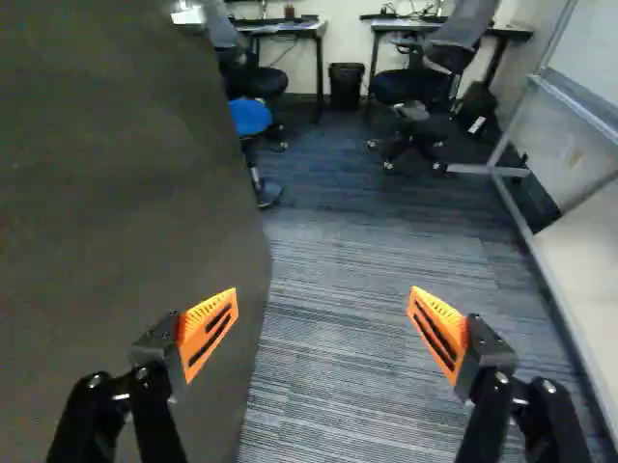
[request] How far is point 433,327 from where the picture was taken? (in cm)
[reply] 14.7 centimetres
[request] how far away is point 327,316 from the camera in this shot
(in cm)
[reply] 105.8 centimetres
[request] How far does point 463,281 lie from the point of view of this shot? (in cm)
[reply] 115.4 centimetres
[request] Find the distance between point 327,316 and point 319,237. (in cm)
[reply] 48.4 centimetres
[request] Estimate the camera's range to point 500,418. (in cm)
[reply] 8.7 centimetres
